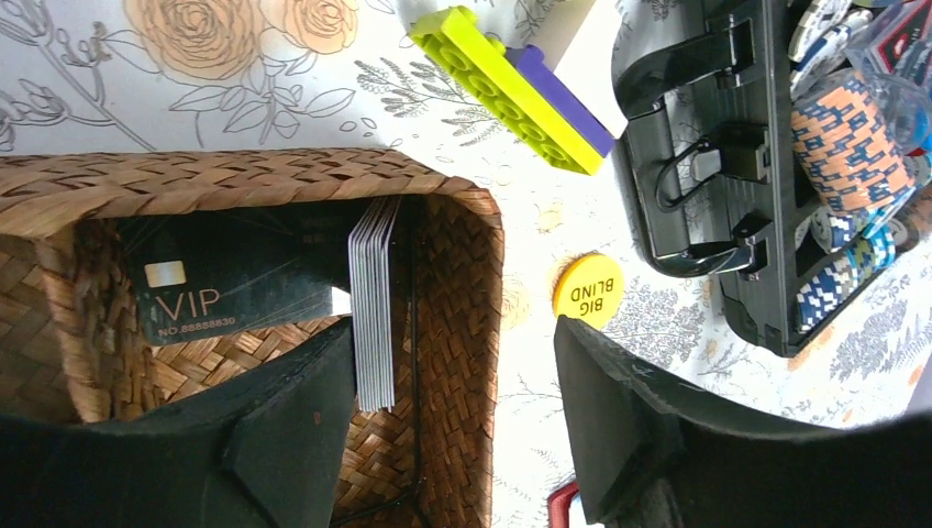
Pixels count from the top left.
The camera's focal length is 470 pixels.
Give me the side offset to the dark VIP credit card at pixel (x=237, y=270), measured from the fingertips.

Left by 8.2 cm.

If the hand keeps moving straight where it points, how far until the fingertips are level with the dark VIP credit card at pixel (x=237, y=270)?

2.9 cm.

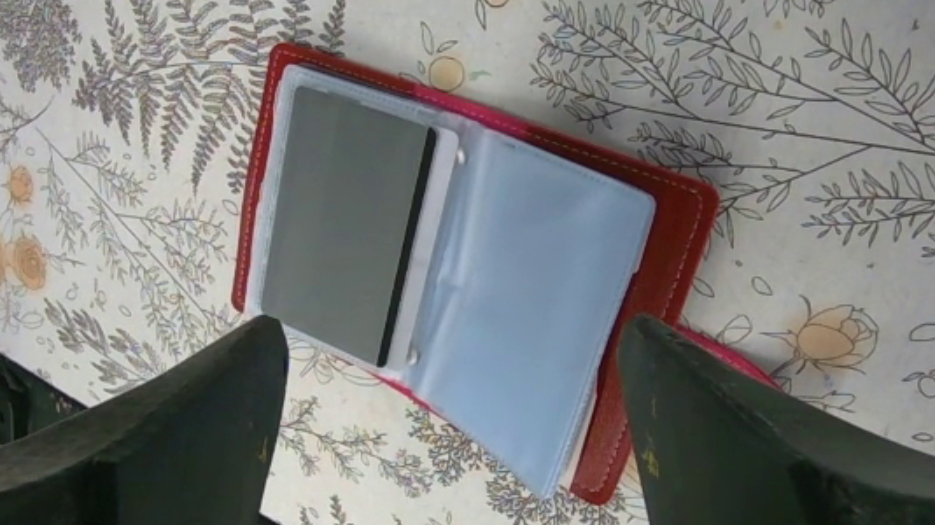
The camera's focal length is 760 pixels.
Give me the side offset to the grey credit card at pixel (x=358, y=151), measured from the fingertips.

Left by 3.1 cm.

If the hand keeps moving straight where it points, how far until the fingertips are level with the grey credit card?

9.6 cm.

